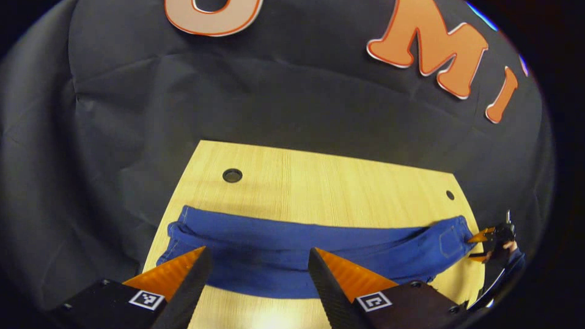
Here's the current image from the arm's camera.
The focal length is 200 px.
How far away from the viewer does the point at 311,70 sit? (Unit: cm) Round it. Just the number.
41
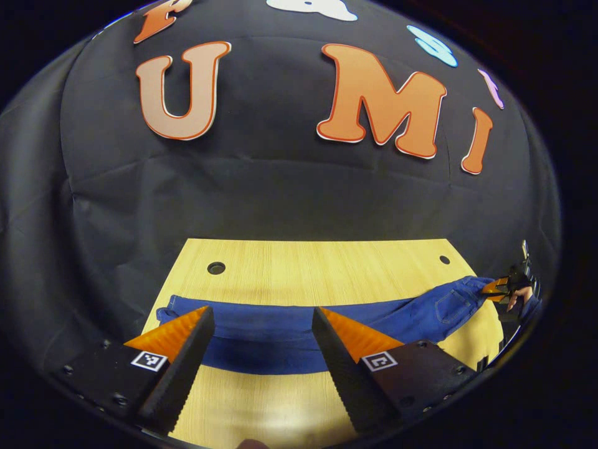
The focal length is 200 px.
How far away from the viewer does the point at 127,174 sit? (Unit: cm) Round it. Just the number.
42
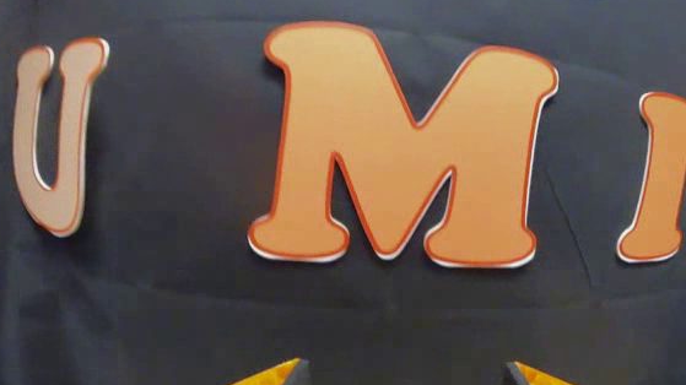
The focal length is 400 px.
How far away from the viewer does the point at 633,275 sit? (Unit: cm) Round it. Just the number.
53
